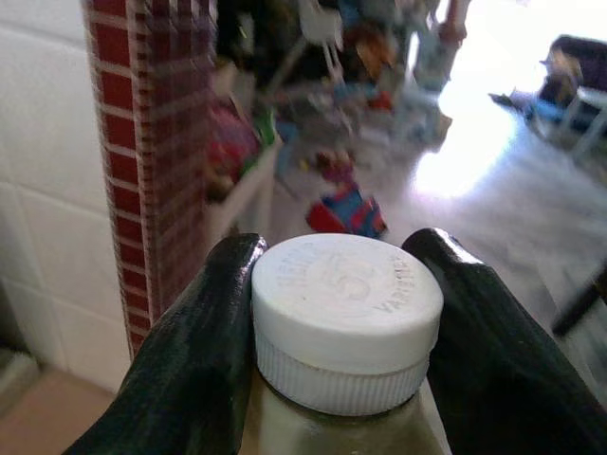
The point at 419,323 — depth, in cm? 6.4 cm
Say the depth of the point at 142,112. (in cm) 44.6 cm
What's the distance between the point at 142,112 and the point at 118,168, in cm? 9.4 cm
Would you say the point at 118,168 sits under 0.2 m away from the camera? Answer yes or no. No
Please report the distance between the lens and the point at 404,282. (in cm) 7.4 cm
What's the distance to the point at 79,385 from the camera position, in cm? 85.1 cm
